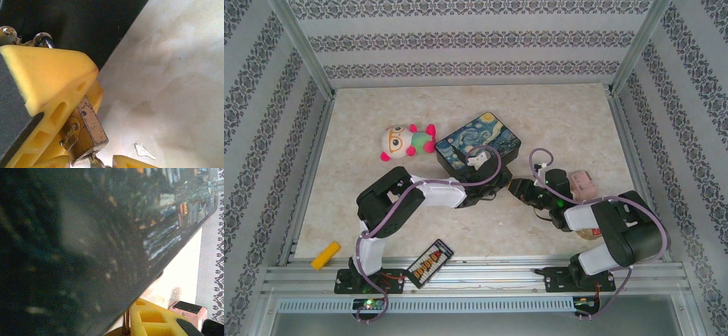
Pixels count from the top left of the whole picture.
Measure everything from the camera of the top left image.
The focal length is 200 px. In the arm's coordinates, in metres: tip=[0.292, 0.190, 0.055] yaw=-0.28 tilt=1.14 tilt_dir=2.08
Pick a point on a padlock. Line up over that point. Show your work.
Padlock: at (88, 130)
Going straight down, the gripper lands at: (91, 165)
Offset right in the image ≈ 0.001 m
Offset up in the image ≈ 0.015 m
Image right, in the arm's axes = (cos(yaw), sin(yaw)) = (cos(-0.28), sin(-0.28)) = (0.961, -0.276)
Image up, in the arm's axes = (-sin(yaw), cos(yaw)) = (0.276, 0.961)
Move = offset right × image right + offset up × image up = 0.001 × (0.961, -0.276) + 0.015 × (0.276, 0.961) = (0.005, 0.014) m
Goal = tip + move = (0.292, 0.190) + (0.005, 0.014) = (0.297, 0.204) m
Distance to move = √(0.005² + 0.014²) = 0.015 m
Already lined up (within 0.02 m)? 0.015 < 0.02, so yes
